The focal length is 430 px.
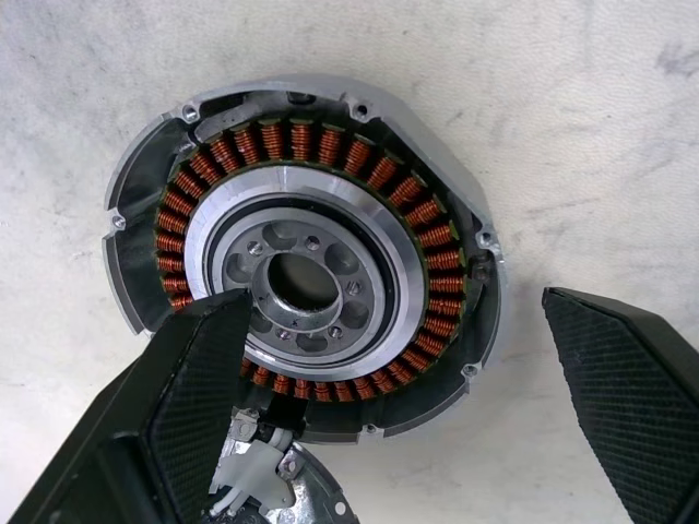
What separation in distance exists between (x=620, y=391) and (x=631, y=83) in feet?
0.175

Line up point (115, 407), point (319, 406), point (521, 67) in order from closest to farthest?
point (115, 407) → point (521, 67) → point (319, 406)

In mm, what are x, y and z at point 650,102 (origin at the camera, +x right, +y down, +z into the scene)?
(54, -29, 76)

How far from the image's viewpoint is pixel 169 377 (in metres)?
0.060

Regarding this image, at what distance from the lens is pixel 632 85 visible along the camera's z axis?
75 millimetres

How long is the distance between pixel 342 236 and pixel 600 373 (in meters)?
0.052

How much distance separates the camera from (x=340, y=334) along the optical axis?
0.093 metres

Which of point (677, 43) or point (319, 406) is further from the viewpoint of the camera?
point (319, 406)

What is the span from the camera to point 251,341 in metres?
0.100

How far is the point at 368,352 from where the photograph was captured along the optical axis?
9.4 centimetres

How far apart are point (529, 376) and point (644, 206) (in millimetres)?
46

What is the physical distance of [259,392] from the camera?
11.0 centimetres

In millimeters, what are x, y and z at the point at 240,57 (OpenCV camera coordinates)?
(-22, -42, 87)

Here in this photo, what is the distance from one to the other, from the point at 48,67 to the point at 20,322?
3.42 inches

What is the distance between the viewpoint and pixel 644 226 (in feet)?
0.280

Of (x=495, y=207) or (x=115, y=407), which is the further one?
(x=495, y=207)

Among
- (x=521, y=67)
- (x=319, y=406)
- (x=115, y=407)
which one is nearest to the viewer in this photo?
(x=115, y=407)

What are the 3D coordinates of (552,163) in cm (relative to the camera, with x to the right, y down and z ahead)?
(4.0, -2.0, 8.5)

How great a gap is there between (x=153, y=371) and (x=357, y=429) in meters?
0.055

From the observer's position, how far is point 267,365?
0.102 metres

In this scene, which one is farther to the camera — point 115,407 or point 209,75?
point 209,75

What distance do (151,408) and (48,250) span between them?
9.3 cm

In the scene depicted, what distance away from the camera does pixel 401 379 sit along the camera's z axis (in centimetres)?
9.6
